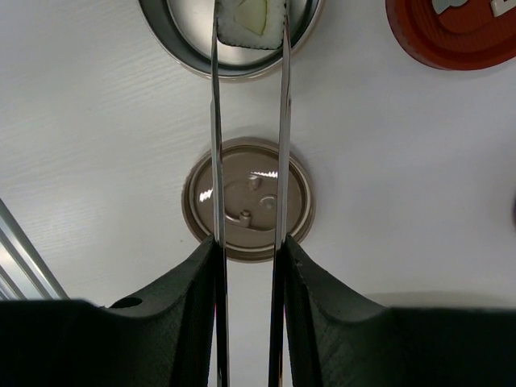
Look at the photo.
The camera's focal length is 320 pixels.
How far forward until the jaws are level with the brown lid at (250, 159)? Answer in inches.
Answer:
4.5 inches
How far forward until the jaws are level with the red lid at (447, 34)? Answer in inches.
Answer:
5.5 inches
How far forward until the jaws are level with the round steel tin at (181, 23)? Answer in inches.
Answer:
6.3 inches
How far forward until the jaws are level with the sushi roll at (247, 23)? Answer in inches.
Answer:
4.4 inches
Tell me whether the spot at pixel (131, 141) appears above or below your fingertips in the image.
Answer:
above
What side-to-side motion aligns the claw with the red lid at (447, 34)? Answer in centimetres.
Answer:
right 13.3 centimetres
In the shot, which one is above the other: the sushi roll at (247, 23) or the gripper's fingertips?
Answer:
the sushi roll at (247, 23)
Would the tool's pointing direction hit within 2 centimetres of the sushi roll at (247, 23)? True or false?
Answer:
false
